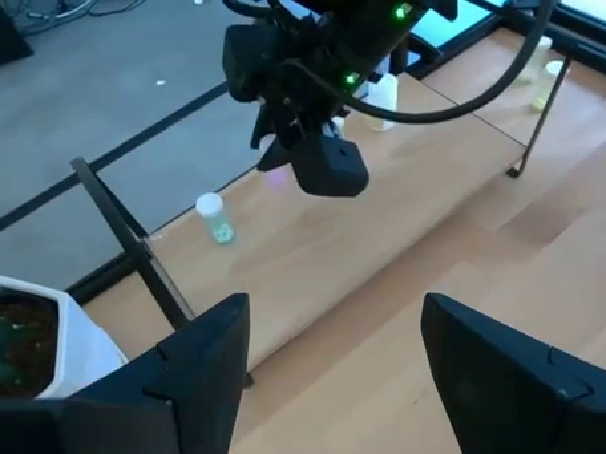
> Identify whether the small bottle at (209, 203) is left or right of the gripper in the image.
left
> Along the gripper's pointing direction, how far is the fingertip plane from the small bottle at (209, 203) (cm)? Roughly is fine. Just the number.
32
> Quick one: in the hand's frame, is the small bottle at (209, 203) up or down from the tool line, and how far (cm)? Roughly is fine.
down 5
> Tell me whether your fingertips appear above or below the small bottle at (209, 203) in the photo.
below
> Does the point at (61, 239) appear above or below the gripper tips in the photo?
above
